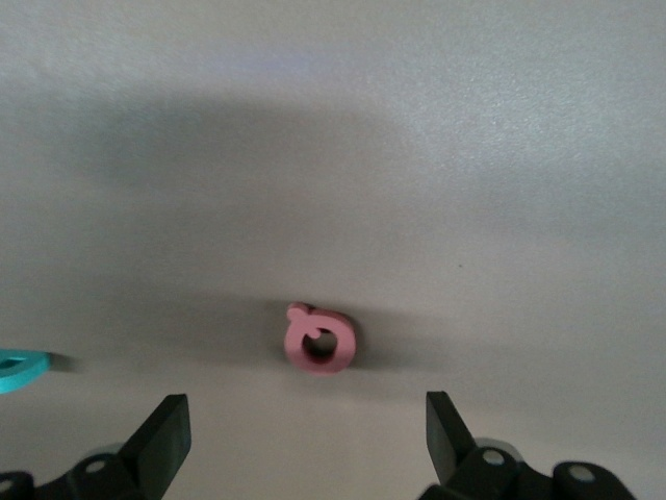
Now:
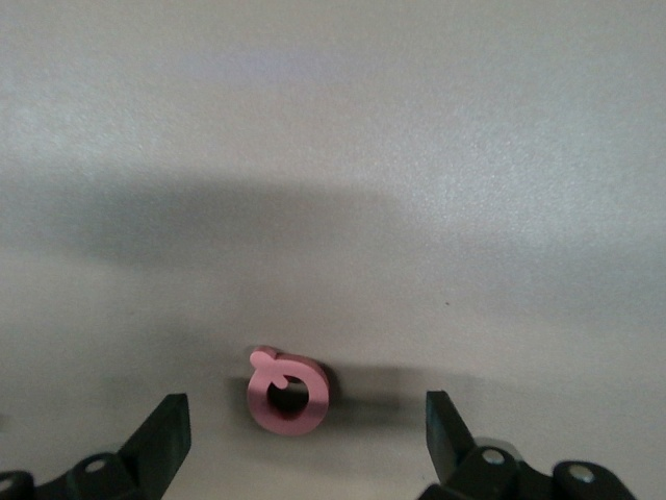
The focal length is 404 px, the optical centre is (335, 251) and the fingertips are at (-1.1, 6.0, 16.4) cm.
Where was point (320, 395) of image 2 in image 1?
[347, 344]
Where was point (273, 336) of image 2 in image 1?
[299, 284]
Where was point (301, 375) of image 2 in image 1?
[331, 327]
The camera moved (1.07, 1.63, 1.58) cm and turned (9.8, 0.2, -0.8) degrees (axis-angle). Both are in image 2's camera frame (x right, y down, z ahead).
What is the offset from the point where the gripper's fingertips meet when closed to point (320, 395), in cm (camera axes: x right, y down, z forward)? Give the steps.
Match in image 1: (347, 344)
Lens distortion: small
With the camera's turn undone = (347, 344) rotated by (-9.8, -0.2, 0.8) degrees = (344, 421)
Parallax in y = 421 - 395 = 26 px
Pixels from centre = 421 - 251 = 170 px
Depth = (focal length * move down - pixels from centre * move ahead) / parallax = (404 * 1.63 - 170 * 1.58) / 26 = (658.52 - 268.6) / 26 = 389.92 / 26 = 15.0 cm
Right of the camera = (x - centre x) * depth / focal length = (320 - 335) * 15.0 / 404 = -0.6 cm
Down from the camera = (y - centre y) * depth / focal length = (395 - 251) * 15.0 / 404 = 5.3 cm
Offset = (right, down, depth) - fingertips = (-0.6, 5.3, 15.0) - (-1.1, 6.0, 16.4) = (0.5, -0.7, -1.4) cm
Between the fingers? yes
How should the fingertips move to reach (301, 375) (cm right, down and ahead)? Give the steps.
Match in image 1: (331, 327)
Lens distortion: small
With the camera's turn undone = (331, 327) rotated by (-9.8, -0.2, 0.8) degrees = (328, 402)
Parallax in x = 328 - 301 = 27 px
Pixels from centre = 328 - 335 = -7 px
Depth = (focal length * move right - pixels from centre * move ahead) / parallax = (404 * 1.07 - (-7) * 1.58) / 27 = (432.28 - (-11.06)) / 27 = 443.34 / 27 = 16.4 cm
Right of the camera = (x - centre x) * depth / focal length = (301 - 335) * 16.4 / 404 = -1.4 cm
Down from the camera = (y - centre y) * depth / focal length = (375 - 251) * 16.4 / 404 = 5.0 cm
Offset = (right, down, depth) - fingertips = (-1.4, 5.0, 16.4) - (-1.1, 6.0, 16.4) = (-0.3, -1.0, 0.0) cm
Between the fingers? yes
